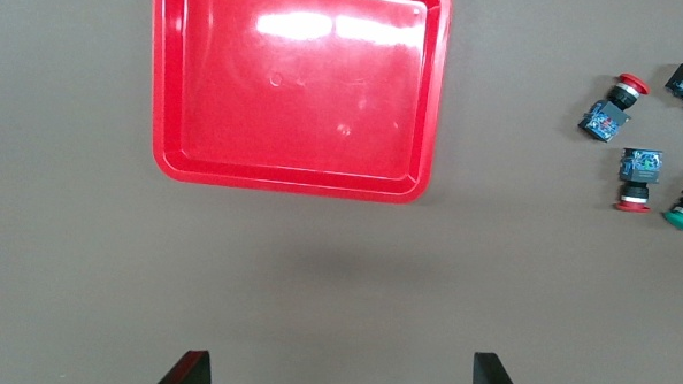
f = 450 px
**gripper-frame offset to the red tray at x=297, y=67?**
Left 7.9 cm, then up 18.1 cm, then forward 38.7 cm.

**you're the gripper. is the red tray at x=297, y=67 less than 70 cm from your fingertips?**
Yes.

